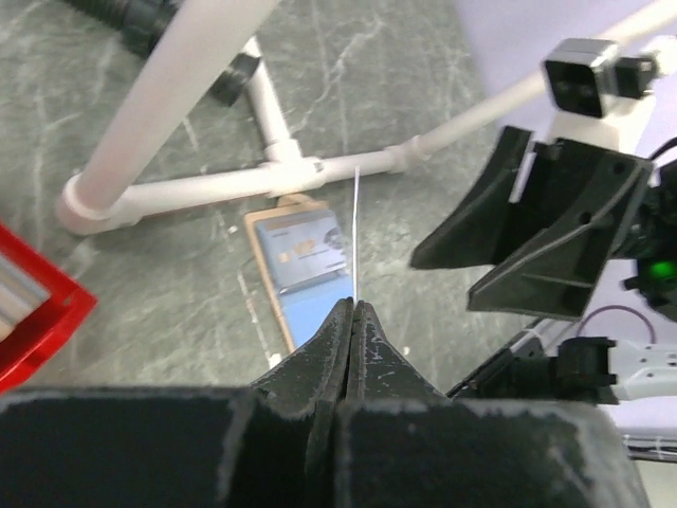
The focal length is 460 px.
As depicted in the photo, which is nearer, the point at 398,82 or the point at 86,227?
the point at 86,227

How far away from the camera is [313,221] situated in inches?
18.34

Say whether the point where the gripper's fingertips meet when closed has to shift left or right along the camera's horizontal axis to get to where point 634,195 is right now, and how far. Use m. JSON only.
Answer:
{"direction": "right", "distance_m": 0.157}

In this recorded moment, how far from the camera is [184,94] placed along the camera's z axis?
200 millimetres

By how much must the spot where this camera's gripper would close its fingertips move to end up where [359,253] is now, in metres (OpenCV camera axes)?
(0.018, -0.019, 0.372)

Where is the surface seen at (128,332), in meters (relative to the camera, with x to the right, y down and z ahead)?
(-0.154, 0.058, 0.349)

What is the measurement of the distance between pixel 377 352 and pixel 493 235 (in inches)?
9.53

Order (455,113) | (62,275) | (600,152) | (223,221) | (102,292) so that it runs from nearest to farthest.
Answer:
(600,152), (62,275), (102,292), (223,221), (455,113)

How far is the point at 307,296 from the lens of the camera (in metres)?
0.450

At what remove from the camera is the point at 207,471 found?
0.031m

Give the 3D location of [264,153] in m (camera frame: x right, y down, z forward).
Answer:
(-0.073, -0.101, 0.469)

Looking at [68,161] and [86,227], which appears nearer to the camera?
[86,227]

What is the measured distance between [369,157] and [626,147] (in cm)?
30.4

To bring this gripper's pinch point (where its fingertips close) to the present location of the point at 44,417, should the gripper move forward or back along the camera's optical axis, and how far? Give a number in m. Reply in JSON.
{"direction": "back", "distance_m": 0.115}

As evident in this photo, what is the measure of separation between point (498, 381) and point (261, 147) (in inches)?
17.20

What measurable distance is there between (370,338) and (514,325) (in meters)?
0.653

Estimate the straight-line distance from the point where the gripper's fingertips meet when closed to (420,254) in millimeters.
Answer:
150

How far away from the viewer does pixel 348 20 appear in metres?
0.616

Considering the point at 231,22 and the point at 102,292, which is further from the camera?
the point at 102,292

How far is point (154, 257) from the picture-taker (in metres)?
0.375

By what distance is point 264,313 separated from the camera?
425 mm

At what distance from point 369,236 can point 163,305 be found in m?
0.250

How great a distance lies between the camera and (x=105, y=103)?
0.381 meters

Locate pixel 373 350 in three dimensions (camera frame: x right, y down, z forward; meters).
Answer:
(0.008, 0.021, 0.099)

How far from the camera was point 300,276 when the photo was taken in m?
0.443

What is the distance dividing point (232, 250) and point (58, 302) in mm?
157

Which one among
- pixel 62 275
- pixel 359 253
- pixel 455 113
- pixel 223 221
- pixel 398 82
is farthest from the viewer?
pixel 455 113
